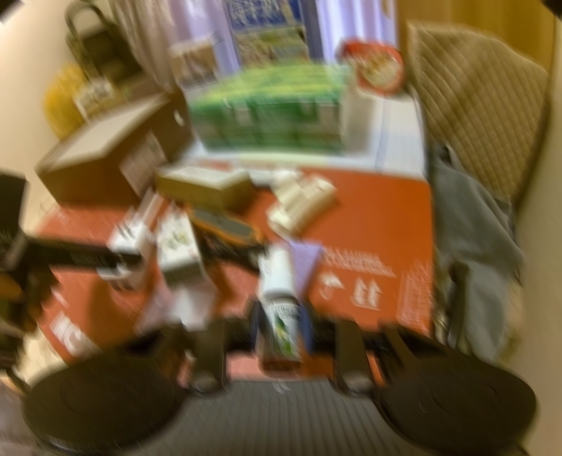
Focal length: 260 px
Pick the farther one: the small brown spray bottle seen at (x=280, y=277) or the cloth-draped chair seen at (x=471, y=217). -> The cloth-draped chair
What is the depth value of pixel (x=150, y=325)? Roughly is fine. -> 10 inches
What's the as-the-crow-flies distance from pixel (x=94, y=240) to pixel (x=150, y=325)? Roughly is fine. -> 9 inches
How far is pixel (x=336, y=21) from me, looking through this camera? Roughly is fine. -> 41 inches
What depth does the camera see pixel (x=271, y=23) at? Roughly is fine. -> 19 inches
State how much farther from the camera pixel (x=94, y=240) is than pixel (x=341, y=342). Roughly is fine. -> 12 inches
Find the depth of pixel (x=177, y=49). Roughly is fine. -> 22 inches
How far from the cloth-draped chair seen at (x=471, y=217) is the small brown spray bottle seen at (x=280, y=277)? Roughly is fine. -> 22 inches
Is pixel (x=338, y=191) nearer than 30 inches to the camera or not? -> Yes
